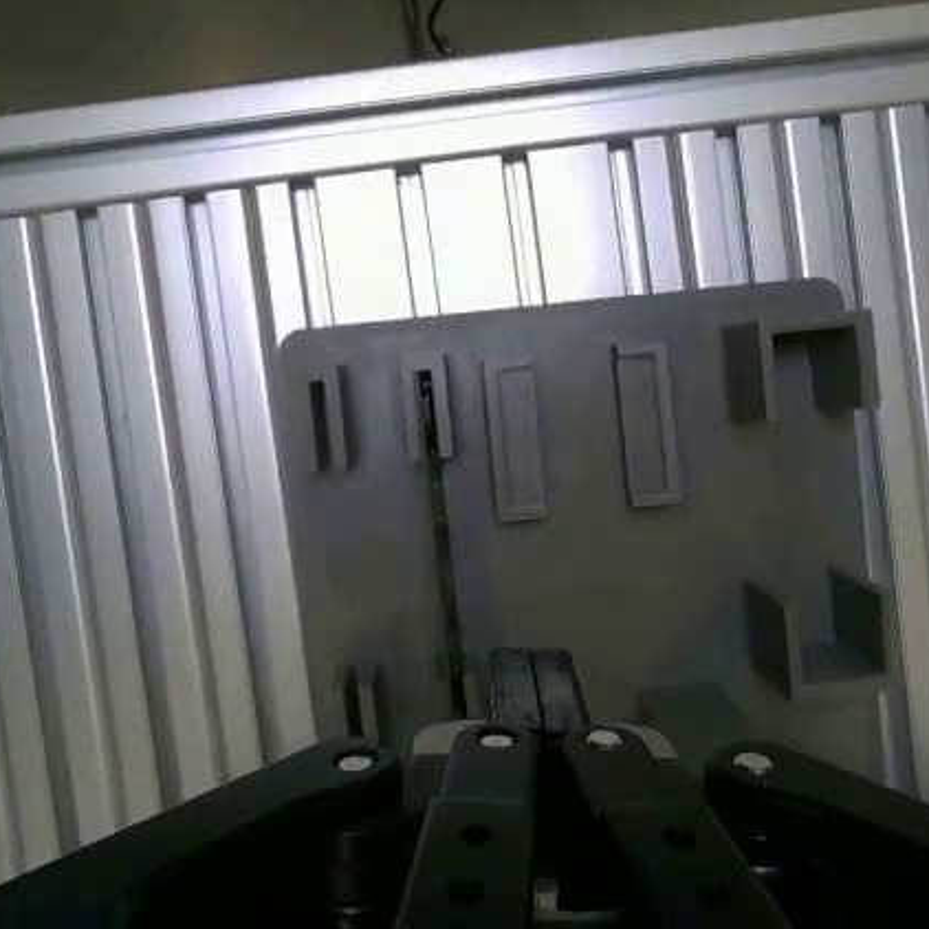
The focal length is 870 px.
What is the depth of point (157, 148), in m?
0.32
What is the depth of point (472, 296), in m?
0.32
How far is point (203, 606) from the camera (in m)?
0.32
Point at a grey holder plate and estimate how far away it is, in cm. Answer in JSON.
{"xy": [650, 472], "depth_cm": 30.8}
